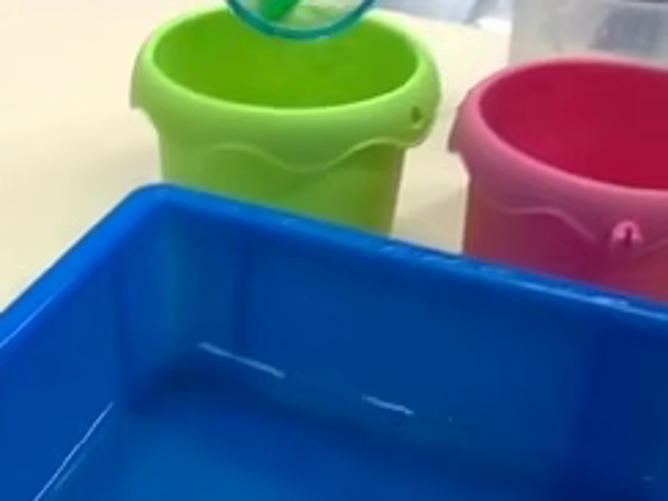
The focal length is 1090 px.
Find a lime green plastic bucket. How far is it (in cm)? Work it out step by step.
Location: (288, 124)
Opposite edges: (135, 68), (422, 136)
Apparent size = √((422 − 135)² + (136 − 68)²) = 295 px
Physical size ≈ 10.4 cm
Depth = focal length × physical size ÷ apparent size = 1090 × 10.4 ÷ 295 = 38.4 cm
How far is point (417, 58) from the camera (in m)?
0.392
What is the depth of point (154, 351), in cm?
36.3
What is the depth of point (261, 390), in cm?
36.7
